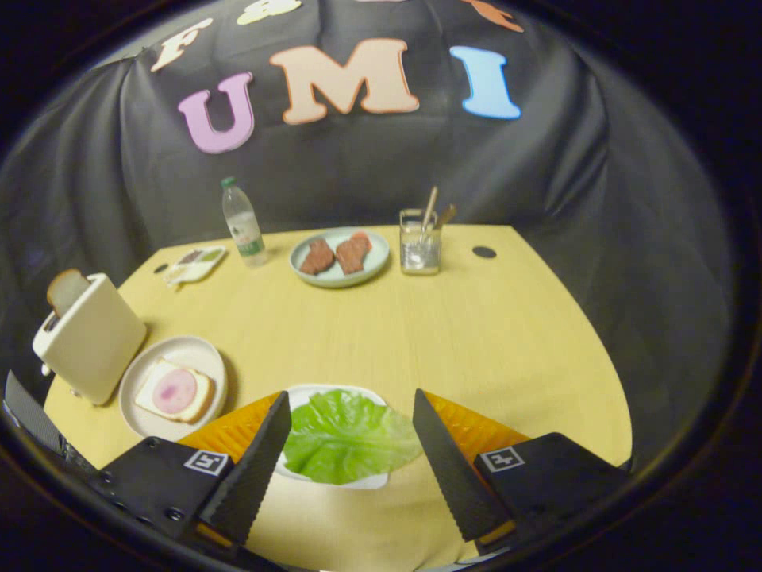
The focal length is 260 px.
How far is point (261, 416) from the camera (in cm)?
11.1
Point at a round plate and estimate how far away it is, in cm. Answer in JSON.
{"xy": [332, 279], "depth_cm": 47.3}
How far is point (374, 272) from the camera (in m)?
0.492
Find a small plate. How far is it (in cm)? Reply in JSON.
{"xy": [300, 392], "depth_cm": 29.4}
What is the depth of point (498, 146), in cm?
52.4
